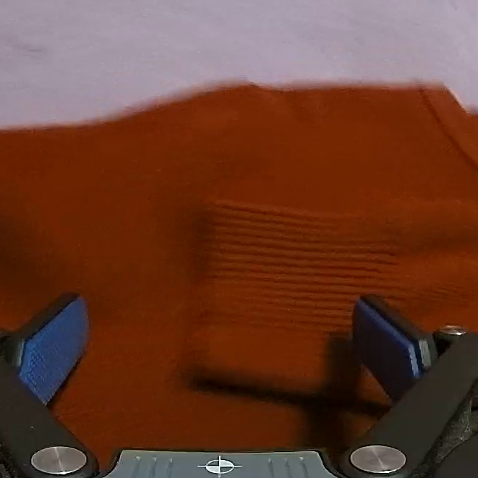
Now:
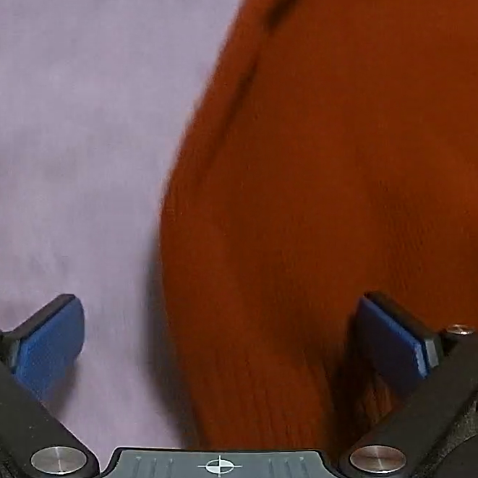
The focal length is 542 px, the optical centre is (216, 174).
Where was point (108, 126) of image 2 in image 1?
out of view
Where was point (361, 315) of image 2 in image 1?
on the gripper
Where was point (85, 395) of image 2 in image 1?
out of view
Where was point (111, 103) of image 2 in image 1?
out of view
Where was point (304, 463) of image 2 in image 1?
on the gripper
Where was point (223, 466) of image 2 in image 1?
on the gripper
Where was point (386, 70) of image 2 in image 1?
out of view
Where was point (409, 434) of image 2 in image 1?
on the gripper
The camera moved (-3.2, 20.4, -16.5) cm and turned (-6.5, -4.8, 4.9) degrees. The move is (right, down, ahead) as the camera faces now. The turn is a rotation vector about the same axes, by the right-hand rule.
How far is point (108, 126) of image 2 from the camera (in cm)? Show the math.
Match in image 1: out of view, so can't triangulate
Depth by eye ≈ 20.7 cm
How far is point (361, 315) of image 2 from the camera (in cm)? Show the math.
Match in image 1: it moves with the camera, so can't triangulate
Depth by eye ≈ 13.7 cm
